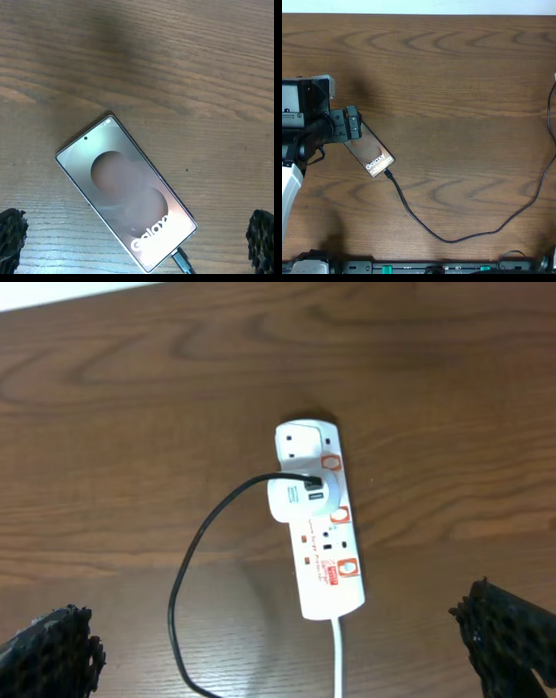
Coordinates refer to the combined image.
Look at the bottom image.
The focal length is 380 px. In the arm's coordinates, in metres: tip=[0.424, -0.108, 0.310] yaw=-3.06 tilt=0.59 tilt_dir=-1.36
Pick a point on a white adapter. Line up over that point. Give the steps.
White adapter: pixel (298, 499)
Going straight down, the gripper lands at: (289, 566)
Gap right in the picture ≈ 0.010 m
Gap up in the picture ≈ 0.065 m
Picture right, in the arm's axes = (cos(yaw), sin(yaw)) = (cos(-3.06), sin(-3.06)) = (-0.997, -0.082)
Picture up, in the arm's axes = (-sin(yaw), cos(yaw)) = (0.082, -0.997)
Move = gap right * picture right + gap up * picture up = 0.010 * (-0.997, -0.082) + 0.065 * (0.082, -0.997) = (-0.005, -0.066) m
New position = tip + move = (0.424, -0.108) + (-0.005, -0.066) = (0.419, -0.174) m
Length of the move = sqrt((-0.005)^2 + (-0.066)^2) = 0.066 m
Already lined up (within 0.02 m)? 0.066 >= 0.02, so no
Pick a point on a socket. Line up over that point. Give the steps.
Socket: pixel (321, 532)
Going straight down, the gripper lands at: (289, 566)
Gap right in the picture ≈ 0.034 m
Gap up in the picture ≈ 0.035 m
Picture right, in the arm's axes = (cos(yaw), sin(yaw)) = (cos(-3.06), sin(-3.06)) = (-0.997, -0.082)
Picture up, in the arm's axes = (-sin(yaw), cos(yaw)) = (0.082, -0.997)
Move = gap right * picture right + gap up * picture up = 0.034 * (-0.997, -0.082) + 0.035 * (0.082, -0.997) = (-0.031, -0.038) m
New position = tip + move = (0.424, -0.108) + (-0.031, -0.038) = (0.393, -0.146) m
Length of the move = sqrt((-0.031)^2 + (-0.038)^2) = 0.049 m
Already lined up (within 0.02 m)? 0.049 >= 0.02, so no
